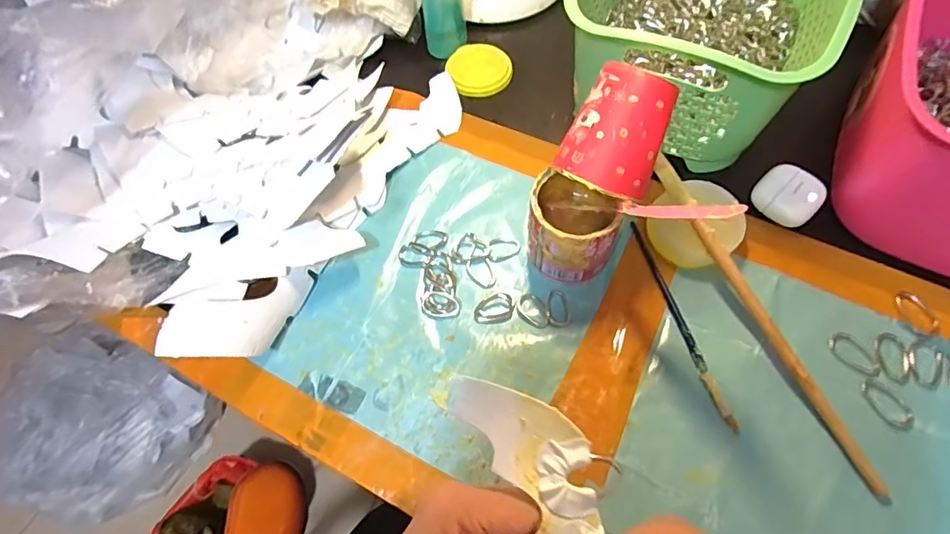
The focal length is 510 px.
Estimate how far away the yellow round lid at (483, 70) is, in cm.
50.7
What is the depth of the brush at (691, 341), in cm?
37.8
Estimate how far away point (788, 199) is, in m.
0.400
